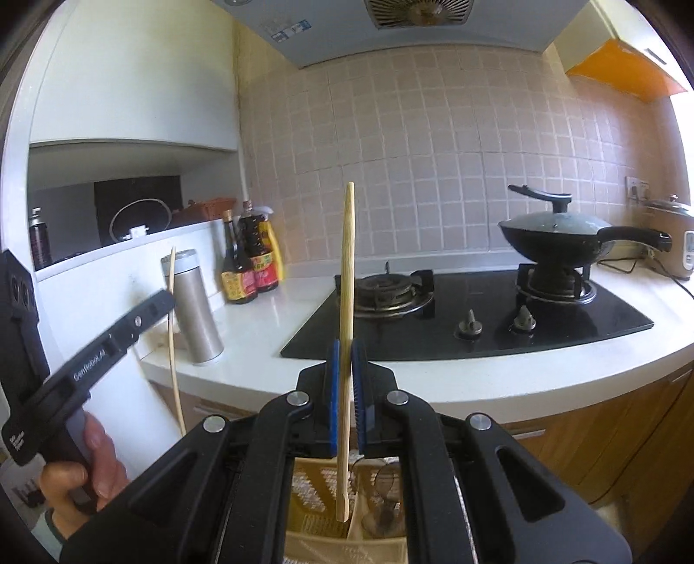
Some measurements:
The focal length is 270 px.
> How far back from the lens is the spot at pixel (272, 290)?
Approximately 80.4 centimetres
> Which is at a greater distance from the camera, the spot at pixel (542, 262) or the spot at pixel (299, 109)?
The spot at pixel (299, 109)
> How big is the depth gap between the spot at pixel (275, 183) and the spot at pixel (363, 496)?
Approximately 68.7 centimetres
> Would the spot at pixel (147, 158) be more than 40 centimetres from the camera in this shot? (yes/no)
Yes
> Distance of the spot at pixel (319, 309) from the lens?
Approximately 59.3 centimetres
